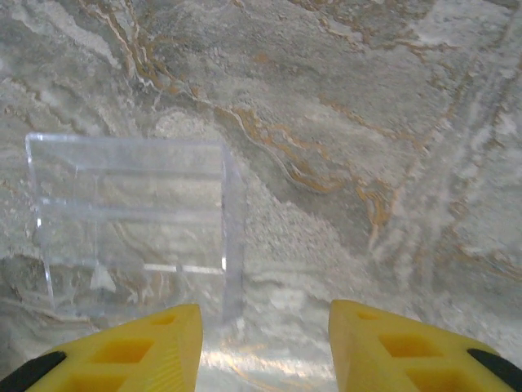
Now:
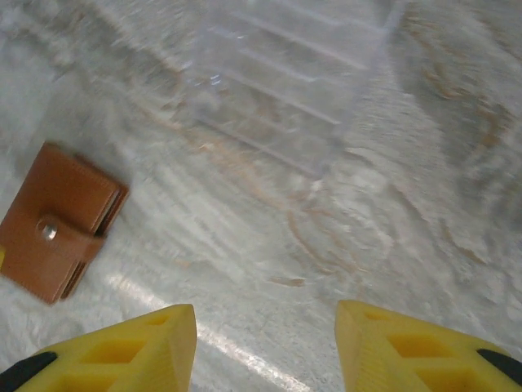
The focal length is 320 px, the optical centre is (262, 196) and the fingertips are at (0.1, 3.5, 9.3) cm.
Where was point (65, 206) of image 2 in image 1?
out of view
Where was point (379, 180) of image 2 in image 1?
[296, 296]
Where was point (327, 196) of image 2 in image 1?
[255, 330]
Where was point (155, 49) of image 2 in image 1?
[26, 251]
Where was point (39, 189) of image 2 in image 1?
out of view
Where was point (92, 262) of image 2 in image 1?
out of view
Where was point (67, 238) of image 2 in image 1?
out of view
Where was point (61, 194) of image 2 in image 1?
out of view
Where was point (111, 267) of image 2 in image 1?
out of view
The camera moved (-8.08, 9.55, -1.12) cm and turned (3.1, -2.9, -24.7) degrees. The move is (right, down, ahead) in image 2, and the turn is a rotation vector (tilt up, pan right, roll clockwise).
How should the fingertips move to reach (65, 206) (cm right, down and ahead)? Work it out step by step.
In image 1: out of view, so can't triangulate
Depth by eye ≈ 23.0 cm
Right of the camera = (x − centre x) × depth ÷ focal length = (65 − 262) × 23.0 ÷ 320 = -14.2 cm
Down from the camera = (y − centre y) × depth ÷ focal length = (206 − 196) × 23.0 ÷ 320 = 0.7 cm
Offset = (right, down, depth) − fingertips = (-14.2, 0.7, 23.0) − (0.1, 3.5, 9.3) = (-14.3, -2.8, 13.7) cm
Would closing now pinch that exact spot? no
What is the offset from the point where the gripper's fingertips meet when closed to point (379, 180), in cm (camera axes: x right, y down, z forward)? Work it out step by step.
In image 1: (296, 296)
Lens distortion: small
Corrected for the turn = (296, 296) rotated by (-3.1, 2.9, 24.7) degrees = (263, 324)
Shift in y = 324 − 180 = 144 px
Pixels from centre = 324 − 196 = 128 px
Depth = (focal length × move down − pixels from centre × move ahead) ÷ shift = (320 × 9.55 − 128 × (-1.12)) ÷ 144 = (3056 − (-143.36)) ÷ 144 = 3199.36 ÷ 144 = 22.2 cm
Right of the camera = (x − centre x) × depth ÷ focal length = (379 − 262) × 22.2 ÷ 320 = 8.1 cm
Down from the camera = (y − centre y) × depth ÷ focal length = (180 − 196) × 22.2 ÷ 320 = -1.1 cm
Offset = (right, down, depth) − fingertips = (8.1, -1.1, 22.2) − (0.1, 3.5, 9.3) = (8.0, -4.6, 12.9) cm
Would closing now pinch that exact spot? no
